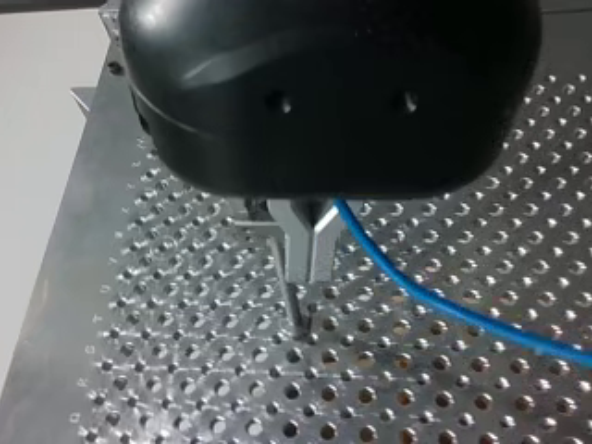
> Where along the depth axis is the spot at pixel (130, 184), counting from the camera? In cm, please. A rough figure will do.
Somewhere near 39 centimetres.
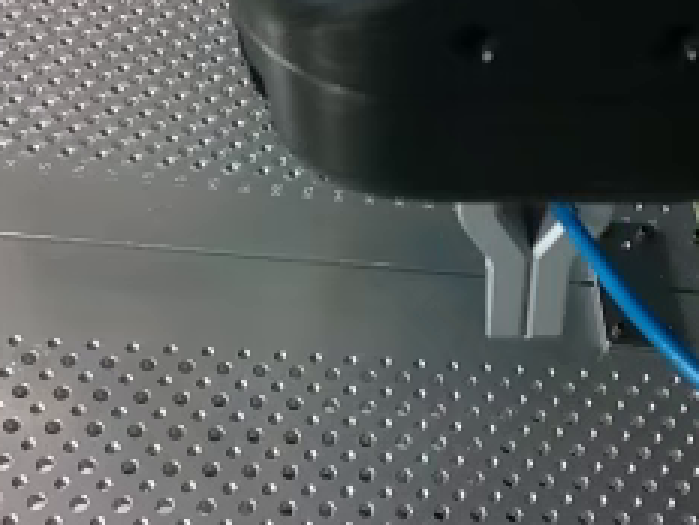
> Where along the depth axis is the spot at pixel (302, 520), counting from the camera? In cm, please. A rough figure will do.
Somewhere near 47 centimetres.
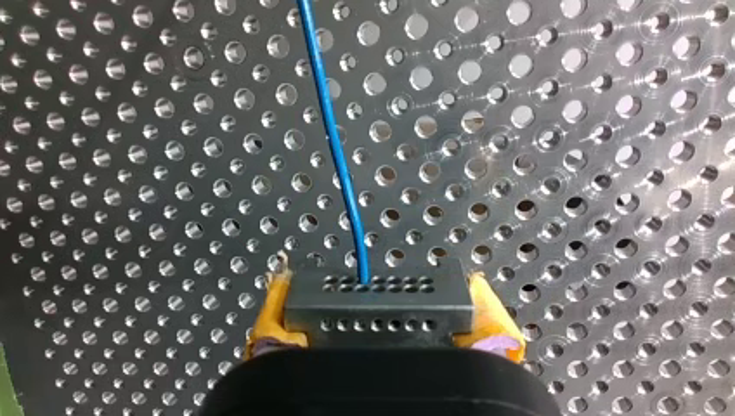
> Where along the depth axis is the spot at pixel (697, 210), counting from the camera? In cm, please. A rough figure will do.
Somewhere near 22 centimetres.
